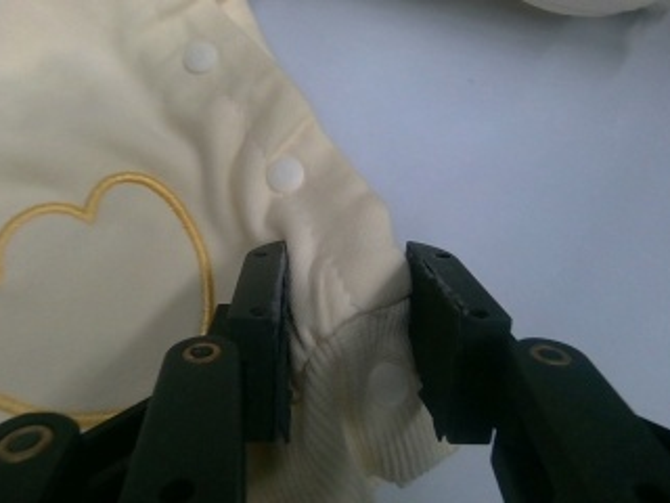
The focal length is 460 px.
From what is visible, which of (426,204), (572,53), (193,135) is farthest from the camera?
(572,53)

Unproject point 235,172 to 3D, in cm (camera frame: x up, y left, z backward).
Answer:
(1.9, 2.4, -10.8)

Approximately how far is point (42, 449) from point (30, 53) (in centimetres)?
9.7

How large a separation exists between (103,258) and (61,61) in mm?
51

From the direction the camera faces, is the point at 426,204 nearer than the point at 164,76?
No

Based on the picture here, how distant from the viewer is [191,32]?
4.56 inches

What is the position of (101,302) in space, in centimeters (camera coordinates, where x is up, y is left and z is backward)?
(-1.1, 5.2, -9.7)

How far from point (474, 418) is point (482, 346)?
0.013 m

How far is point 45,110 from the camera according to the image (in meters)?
0.106

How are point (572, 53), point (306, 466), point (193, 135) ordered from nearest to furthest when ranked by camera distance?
point (306, 466) < point (193, 135) < point (572, 53)

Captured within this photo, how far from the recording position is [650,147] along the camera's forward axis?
173 millimetres

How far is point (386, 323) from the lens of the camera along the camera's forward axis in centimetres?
9.4

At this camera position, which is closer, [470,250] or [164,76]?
[164,76]

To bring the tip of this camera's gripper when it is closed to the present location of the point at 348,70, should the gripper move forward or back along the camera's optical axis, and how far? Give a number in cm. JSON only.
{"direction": "forward", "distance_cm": 3.6}

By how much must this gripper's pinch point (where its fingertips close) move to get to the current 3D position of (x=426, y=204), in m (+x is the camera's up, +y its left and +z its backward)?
(0.022, -0.026, -0.032)

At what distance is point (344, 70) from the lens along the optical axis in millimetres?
150

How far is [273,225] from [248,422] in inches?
1.82

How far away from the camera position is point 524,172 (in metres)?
0.158

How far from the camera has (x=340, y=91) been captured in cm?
14.8

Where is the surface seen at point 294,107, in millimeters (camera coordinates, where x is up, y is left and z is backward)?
(36, 10, -114)

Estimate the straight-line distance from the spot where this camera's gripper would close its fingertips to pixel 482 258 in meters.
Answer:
0.055

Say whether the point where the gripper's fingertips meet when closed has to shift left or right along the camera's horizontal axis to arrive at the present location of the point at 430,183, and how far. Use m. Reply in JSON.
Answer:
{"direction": "right", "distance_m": 0.028}

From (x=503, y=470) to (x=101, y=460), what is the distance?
5.9cm

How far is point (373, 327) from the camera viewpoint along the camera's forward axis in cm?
9.4

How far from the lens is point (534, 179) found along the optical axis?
158mm

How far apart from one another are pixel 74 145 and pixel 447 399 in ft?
0.331

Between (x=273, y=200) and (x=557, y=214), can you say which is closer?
(x=273, y=200)
